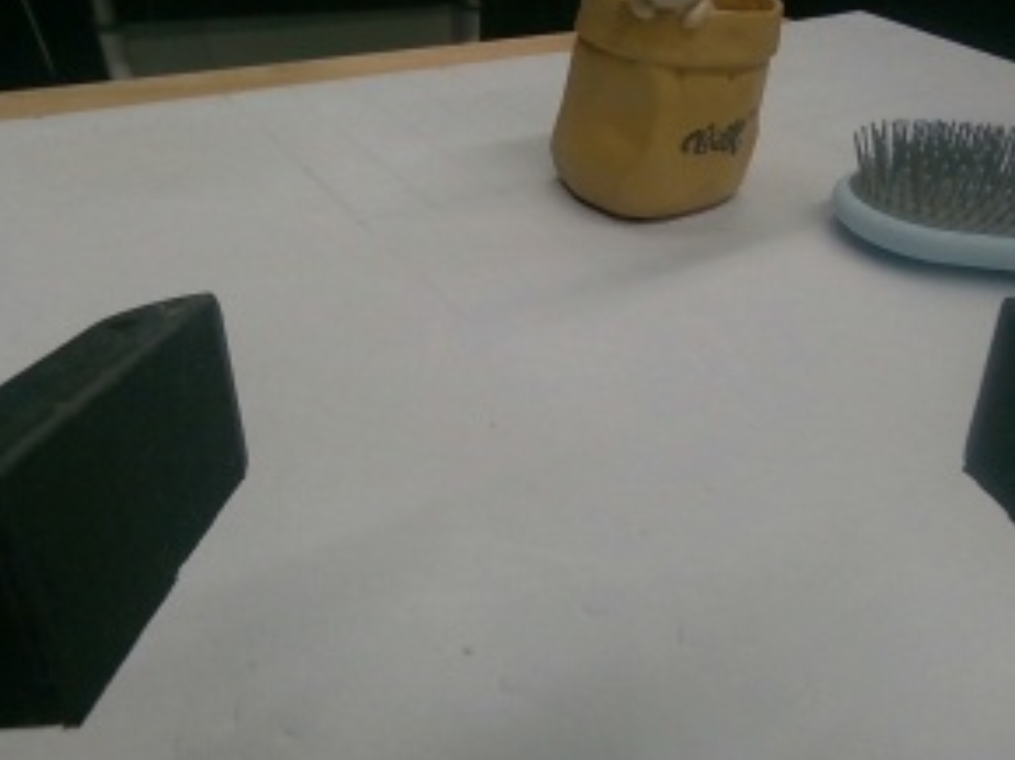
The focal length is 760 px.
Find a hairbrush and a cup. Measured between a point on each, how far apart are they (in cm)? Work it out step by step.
Hairbrush: pixel (992, 215), depth ≈ 28.1 cm
Cup: pixel (666, 99), depth ≈ 26.8 cm
Offset across the image ≈ 12.9 cm
Depth offset = 28.1 - 26.8 = 1.3 cm
Total distance = √(offset across the image² + depth offset²) = √(12.9² + 1.3²) = 13.0 cm
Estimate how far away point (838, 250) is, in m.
0.297
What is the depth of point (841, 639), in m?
0.157
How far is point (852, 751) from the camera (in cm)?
13.8
